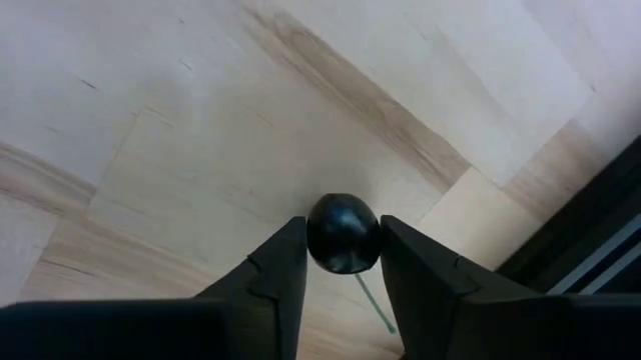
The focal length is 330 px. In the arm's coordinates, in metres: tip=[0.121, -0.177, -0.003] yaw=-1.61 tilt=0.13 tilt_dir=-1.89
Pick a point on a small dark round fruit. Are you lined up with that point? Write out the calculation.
Small dark round fruit: at (343, 232)
Spot straight below the gripper: (350, 234)
Gap right in the picture: about -0.004 m
Gap up in the picture: about 0.006 m
Picture right, in the arm's axes = (cos(yaw), sin(yaw)) = (cos(-1.61), sin(-1.61)) = (-0.039, -0.999)
Picture up, in the arm's axes = (-sin(yaw), cos(yaw)) = (0.999, -0.039)
Move = gap right * picture right + gap up * picture up = -0.004 * (-0.039, -0.999) + 0.006 * (0.999, -0.039) = (0.006, 0.004) m
New position = tip + move = (0.121, -0.177) + (0.006, 0.004) = (0.127, -0.173) m
Distance to move = sqrt(0.006^2 + 0.004^2) = 0.007 m
Lined up (within 0.02 m)? 0.007 < 0.02, so yes
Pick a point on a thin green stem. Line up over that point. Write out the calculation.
Thin green stem: at (376, 301)
Spot straight below the gripper: (350, 234)
Gap right in the picture: about 0.015 m
Gap up in the picture: about -0.042 m
Picture right, in the arm's axes = (cos(yaw), sin(yaw)) = (cos(-1.61), sin(-1.61)) = (-0.039, -0.999)
Picture up, in the arm's axes = (-sin(yaw), cos(yaw)) = (0.999, -0.039)
Move = gap right * picture right + gap up * picture up = 0.015 * (-0.039, -0.999) + (-0.042) * (0.999, -0.039) = (-0.043, -0.013) m
New position = tip + move = (0.121, -0.177) + (-0.043, -0.013) = (0.078, -0.190) m
Distance to move = sqrt((-0.043)^2 + (-0.013)^2) = 0.045 m
Lined up to begin with (within 0.02 m)? 0.045 >= 0.02, so no
